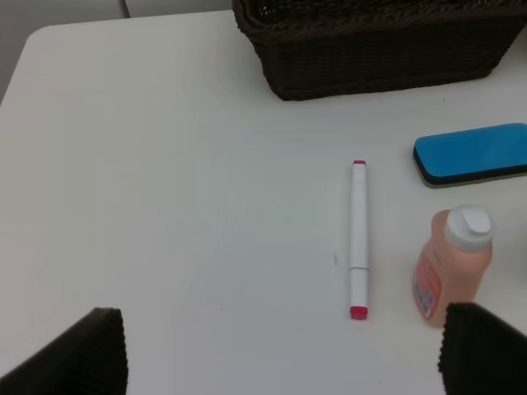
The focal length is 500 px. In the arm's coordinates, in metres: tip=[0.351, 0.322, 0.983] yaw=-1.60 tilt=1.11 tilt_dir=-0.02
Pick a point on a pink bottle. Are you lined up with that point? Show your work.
Pink bottle: at (456, 255)
Where the gripper would land, going straight down: below the image
Offset right in the image ≈ 0.108 m
Offset up in the image ≈ 0.113 m
Image right, in the arm's axes = (cos(yaw), sin(yaw)) = (cos(-1.60), sin(-1.60)) = (-0.029, -1.000)
Image up, in the arm's axes = (-sin(yaw), cos(yaw)) = (1.000, -0.029)
Move = offset right × image right + offset up × image up = 0.108 × (-0.029, -1.000) + 0.113 × (1.000, -0.029) = (0.110, -0.111) m
New position = tip + move = (0.351, 0.322) + (0.110, -0.111) = (0.461, 0.211) m
Length of the move = √(0.110² + (-0.111)²) = 0.156 m
Lined up (within 0.02 m)? 0.156 ≥ 0.02, so no
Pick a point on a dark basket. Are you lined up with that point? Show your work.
Dark basket: at (321, 48)
Where the gripper would land, going straight down: below the image
Offset right in the image ≈ 0.046 m
Offset up in the image ≈ 0.344 m
Image right, in the arm's axes = (cos(yaw), sin(yaw)) = (cos(-1.60), sin(-1.60)) = (-0.029, -1.000)
Image up, in the arm's axes = (-sin(yaw), cos(yaw)) = (1.000, -0.029)
Move = offset right × image right + offset up × image up = 0.046 × (-0.029, -1.000) + 0.344 × (1.000, -0.029) = (0.343, -0.056) m
New position = tip + move = (0.351, 0.322) + (0.343, -0.056) = (0.694, 0.266) m
Length of the move = √(0.343² + (-0.056)²) = 0.348 m
Lined up (within 0.02 m)? 0.348 ≥ 0.02, so no
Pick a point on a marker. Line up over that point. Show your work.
Marker: at (359, 199)
Where the gripper would land, going straight down: below the image
Offset right in the image ≈ 0.072 m
Offset up in the image ≈ 0.225 m
Image right, in the arm's axes = (cos(yaw), sin(yaw)) = (cos(-1.60), sin(-1.60)) = (-0.029, -1.000)
Image up, in the arm's axes = (-sin(yaw), cos(yaw)) = (1.000, -0.029)
Move = offset right × image right + offset up × image up = 0.072 × (-0.029, -1.000) + 0.225 × (1.000, -0.029) = (0.223, -0.079) m
New position = tip + move = (0.351, 0.322) + (0.223, -0.079) = (0.574, 0.243) m
Length of the move = √(0.223² + (-0.079)²) = 0.237 m
Lined up to begin with (within 0.02 m)? 0.237 ≥ 0.02, so no
